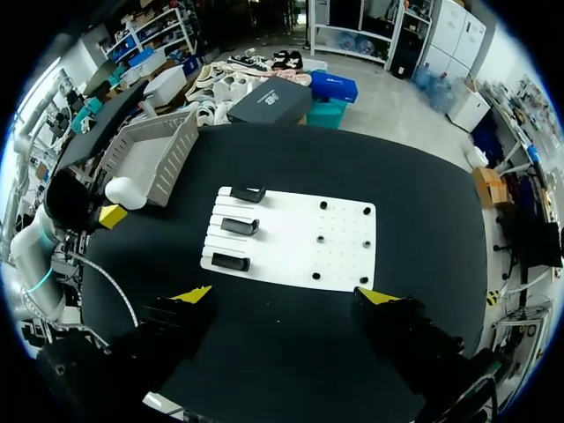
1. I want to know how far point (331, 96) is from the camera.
104.0 centimeters
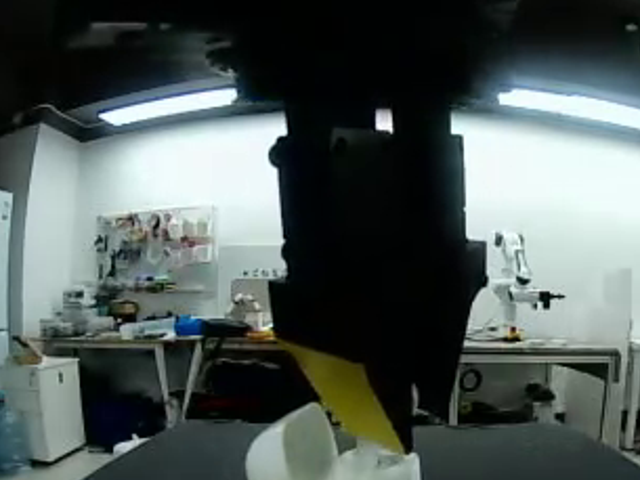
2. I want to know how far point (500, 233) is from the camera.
277.4 centimeters
